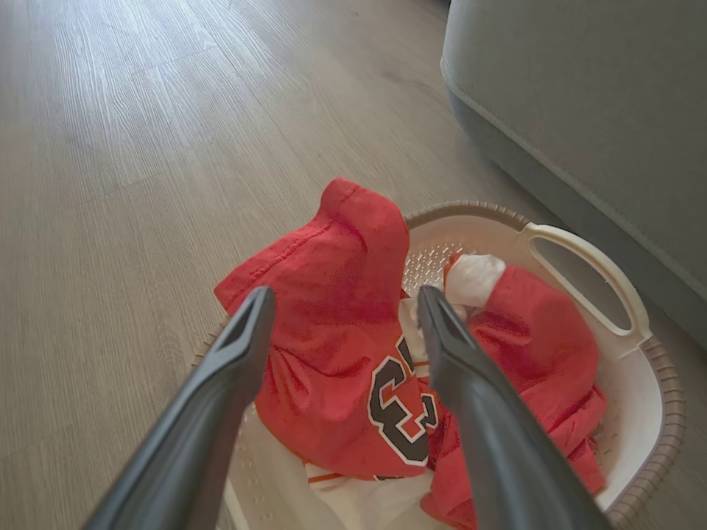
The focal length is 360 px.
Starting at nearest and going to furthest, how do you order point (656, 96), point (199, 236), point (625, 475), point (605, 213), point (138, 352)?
point (625, 475) < point (656, 96) < point (605, 213) < point (138, 352) < point (199, 236)

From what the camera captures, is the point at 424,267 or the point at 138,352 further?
the point at 138,352

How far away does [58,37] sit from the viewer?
2.654ft

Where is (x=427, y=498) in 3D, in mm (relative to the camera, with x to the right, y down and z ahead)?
(58, 184, 284)

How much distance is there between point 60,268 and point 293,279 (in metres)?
0.406

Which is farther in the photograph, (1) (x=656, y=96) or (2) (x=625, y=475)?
(1) (x=656, y=96)

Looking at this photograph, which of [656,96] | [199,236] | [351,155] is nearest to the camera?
[656,96]

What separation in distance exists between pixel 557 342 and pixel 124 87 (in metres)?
0.836

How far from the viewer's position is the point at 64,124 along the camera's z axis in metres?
0.635

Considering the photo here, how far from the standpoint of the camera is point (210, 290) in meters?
0.451

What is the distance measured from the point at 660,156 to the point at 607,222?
0.087m

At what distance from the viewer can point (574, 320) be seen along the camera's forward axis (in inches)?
10.67

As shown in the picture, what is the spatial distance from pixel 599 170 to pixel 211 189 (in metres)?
0.490

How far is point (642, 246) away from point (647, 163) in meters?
0.083

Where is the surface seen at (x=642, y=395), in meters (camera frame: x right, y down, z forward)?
(0.201, 0.091, 0.245)

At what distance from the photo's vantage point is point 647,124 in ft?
0.912

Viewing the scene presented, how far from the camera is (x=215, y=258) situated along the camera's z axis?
0.475m

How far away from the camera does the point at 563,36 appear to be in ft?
0.994

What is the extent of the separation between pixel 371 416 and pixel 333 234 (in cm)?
13.8

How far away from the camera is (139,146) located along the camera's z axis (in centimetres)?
59.3

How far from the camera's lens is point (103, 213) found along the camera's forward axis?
0.521 m

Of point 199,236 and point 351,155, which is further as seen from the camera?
point 351,155

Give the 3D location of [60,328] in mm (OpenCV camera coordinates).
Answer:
(-356, 78, 433)
